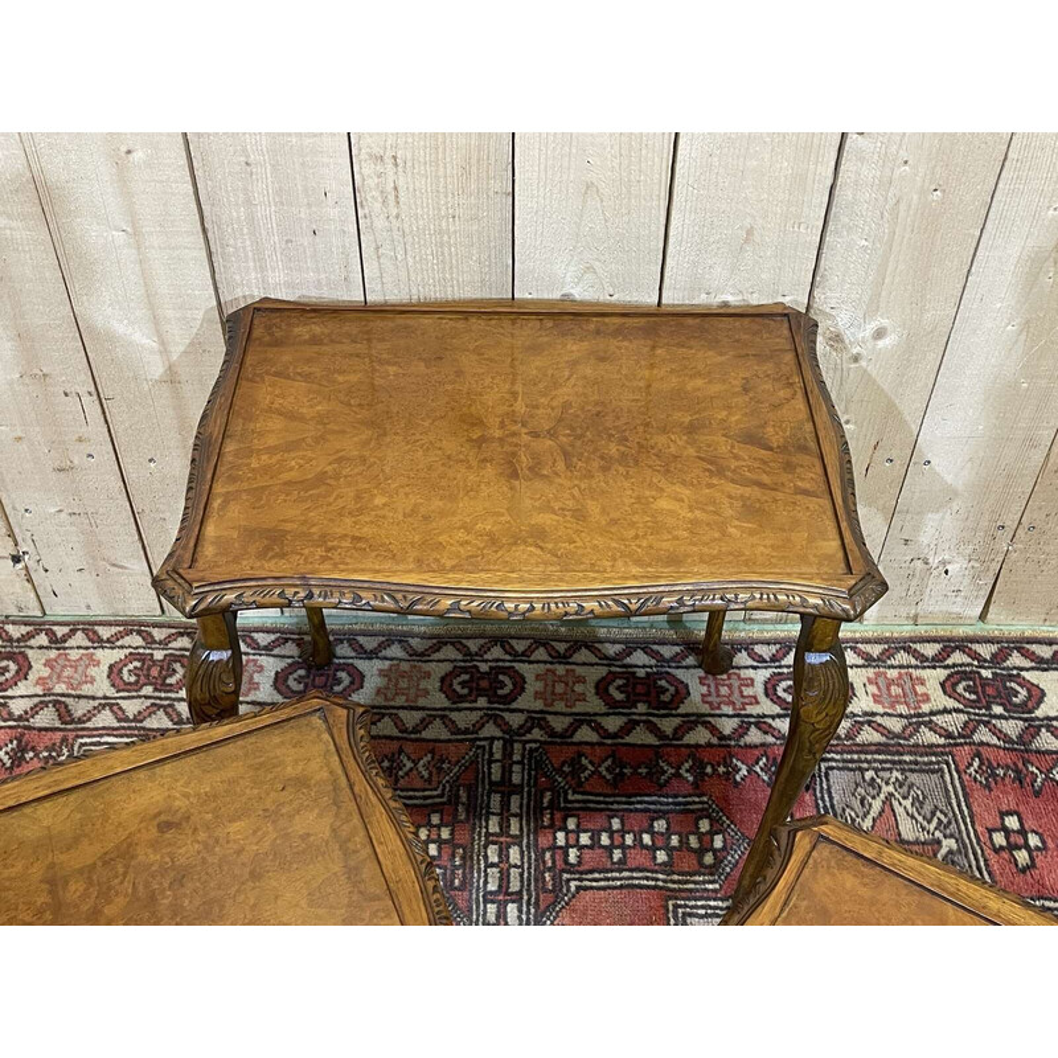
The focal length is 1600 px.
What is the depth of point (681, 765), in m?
1.54
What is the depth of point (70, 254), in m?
1.39
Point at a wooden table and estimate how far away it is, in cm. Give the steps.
Location: (525, 480)
Opposite edges: (192, 459), (853, 501)
Size in the image = √((853 - 192)² + (501 - 459)²) = 662 px
True size ≈ 51.0 cm
Depth = focal length × true size / size in the image = 1600 × 51.0 / 662 = 123.3 cm
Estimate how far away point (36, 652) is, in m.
1.64
